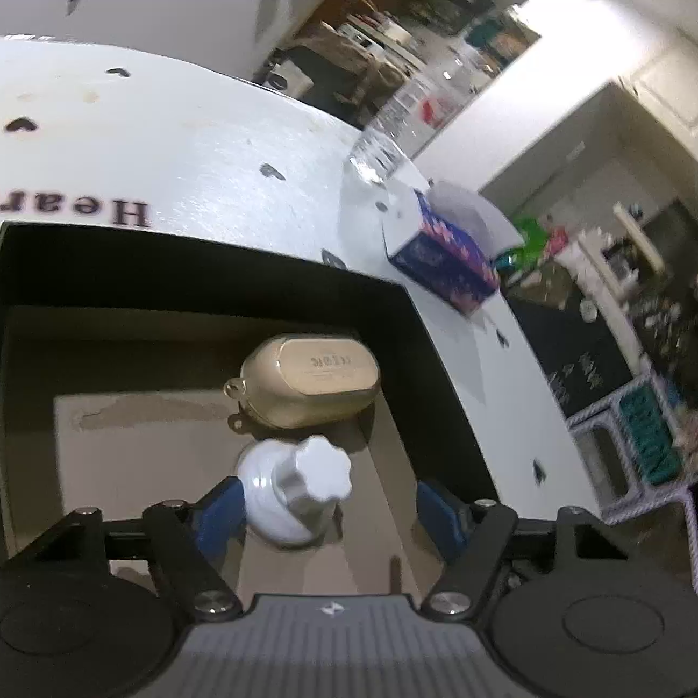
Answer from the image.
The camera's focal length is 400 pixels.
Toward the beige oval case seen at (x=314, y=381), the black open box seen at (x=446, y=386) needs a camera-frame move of 64 mm to the left, 2 mm up and 16 mm back.
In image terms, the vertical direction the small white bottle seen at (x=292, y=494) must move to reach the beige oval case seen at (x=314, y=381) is up.
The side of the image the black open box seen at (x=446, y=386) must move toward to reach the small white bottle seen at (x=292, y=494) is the left.
